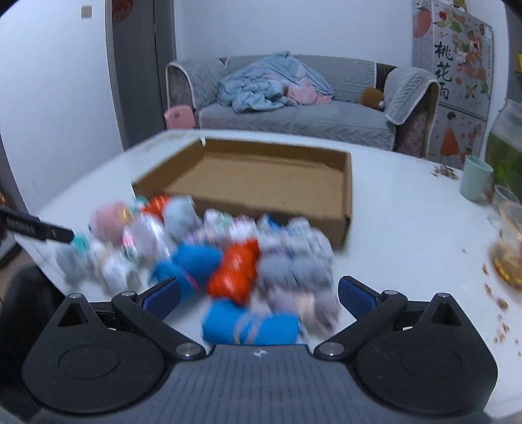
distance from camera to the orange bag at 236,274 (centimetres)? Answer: Roughly 22.3 centimetres.
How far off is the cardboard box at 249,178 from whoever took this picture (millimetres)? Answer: 433 millimetres from the camera.
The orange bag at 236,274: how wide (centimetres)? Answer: Around 3.6 centimetres, I'd say.
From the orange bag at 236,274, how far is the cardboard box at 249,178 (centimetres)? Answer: About 24.7 centimetres, straight-line.
